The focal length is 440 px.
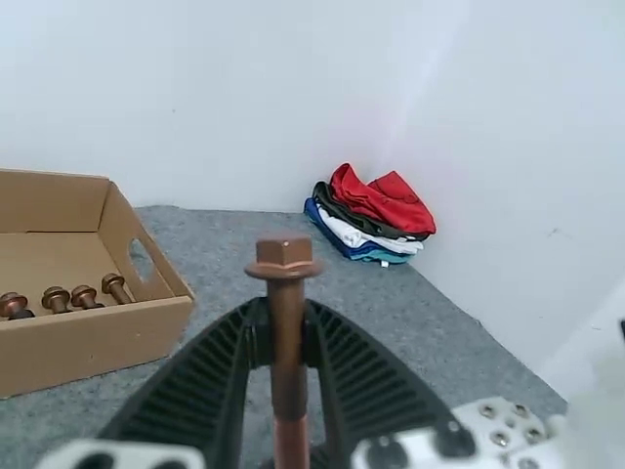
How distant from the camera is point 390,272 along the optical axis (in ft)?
2.39

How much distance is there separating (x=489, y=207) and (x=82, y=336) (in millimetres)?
593

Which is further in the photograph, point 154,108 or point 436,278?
point 436,278

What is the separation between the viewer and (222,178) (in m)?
0.63

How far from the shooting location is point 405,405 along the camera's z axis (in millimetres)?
82

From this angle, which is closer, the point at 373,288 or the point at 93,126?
the point at 93,126

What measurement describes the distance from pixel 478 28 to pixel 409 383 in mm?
744

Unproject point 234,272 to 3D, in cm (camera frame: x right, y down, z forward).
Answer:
(-9.2, 4.5, 52.8)

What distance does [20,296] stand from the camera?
338 mm

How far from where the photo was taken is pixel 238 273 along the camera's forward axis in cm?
52.8

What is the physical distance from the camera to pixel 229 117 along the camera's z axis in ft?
1.89

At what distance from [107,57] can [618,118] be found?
606 millimetres

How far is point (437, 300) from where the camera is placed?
2.345 feet

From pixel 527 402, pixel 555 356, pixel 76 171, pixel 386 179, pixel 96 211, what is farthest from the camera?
pixel 386 179

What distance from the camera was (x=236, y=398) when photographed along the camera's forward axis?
0.09 metres

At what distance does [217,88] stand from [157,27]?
10.0 centimetres

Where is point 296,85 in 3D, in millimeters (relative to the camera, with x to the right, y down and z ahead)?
(-21, -208, 615)

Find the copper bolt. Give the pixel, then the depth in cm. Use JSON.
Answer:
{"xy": [286, 352], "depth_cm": 11.9}
